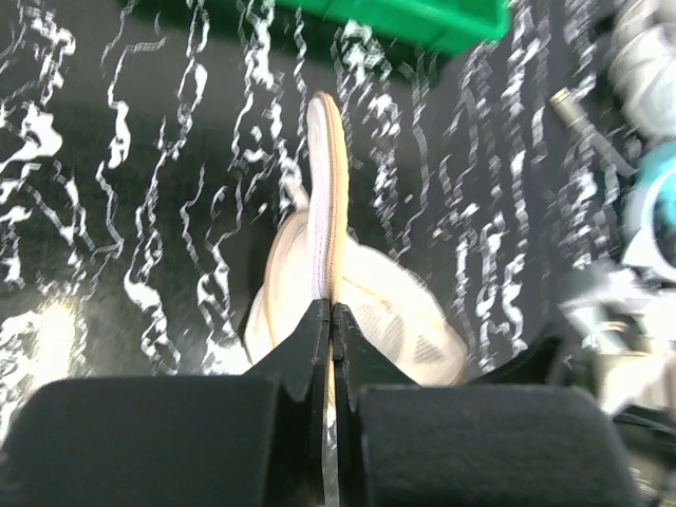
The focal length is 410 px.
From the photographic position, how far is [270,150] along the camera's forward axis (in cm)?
37.5

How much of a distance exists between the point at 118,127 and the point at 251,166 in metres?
0.109

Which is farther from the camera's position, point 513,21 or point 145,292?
point 513,21

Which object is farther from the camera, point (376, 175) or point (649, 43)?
point (649, 43)

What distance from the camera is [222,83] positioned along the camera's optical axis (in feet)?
1.189

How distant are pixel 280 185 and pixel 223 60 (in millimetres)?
121

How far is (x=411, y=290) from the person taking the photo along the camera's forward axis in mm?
405

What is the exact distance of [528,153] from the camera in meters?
0.509

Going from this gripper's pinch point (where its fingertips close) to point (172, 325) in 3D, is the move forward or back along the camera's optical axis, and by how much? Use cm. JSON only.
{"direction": "forward", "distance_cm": 18.0}

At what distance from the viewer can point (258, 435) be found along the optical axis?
3.4cm

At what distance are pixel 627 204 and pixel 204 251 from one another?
570mm

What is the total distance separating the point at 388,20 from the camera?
1.341 feet

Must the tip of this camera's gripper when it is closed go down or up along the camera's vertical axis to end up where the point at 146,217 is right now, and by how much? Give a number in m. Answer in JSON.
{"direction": "up", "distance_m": 0.052}

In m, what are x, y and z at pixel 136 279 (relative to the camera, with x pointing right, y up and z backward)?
(-0.159, -0.017, -0.321)

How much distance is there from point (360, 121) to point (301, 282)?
0.584 ft

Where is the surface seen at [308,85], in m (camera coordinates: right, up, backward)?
(-0.030, 0.167, -0.396)

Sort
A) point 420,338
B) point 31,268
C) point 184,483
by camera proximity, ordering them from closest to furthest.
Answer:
point 184,483, point 31,268, point 420,338

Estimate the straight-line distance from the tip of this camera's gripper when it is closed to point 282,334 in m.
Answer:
0.204

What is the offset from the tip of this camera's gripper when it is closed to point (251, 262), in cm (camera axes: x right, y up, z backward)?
(-7.4, 1.5, -21.0)

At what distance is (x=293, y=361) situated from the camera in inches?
3.53

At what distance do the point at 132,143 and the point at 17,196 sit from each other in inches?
3.51

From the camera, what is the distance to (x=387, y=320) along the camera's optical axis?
1.254ft

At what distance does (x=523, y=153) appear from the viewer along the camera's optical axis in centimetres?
50.5

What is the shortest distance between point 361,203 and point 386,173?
4.3cm

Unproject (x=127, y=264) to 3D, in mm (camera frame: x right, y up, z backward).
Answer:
(-166, -6, -320)

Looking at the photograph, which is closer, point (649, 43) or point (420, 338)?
point (420, 338)

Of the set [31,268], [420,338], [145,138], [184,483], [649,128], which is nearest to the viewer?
[184,483]
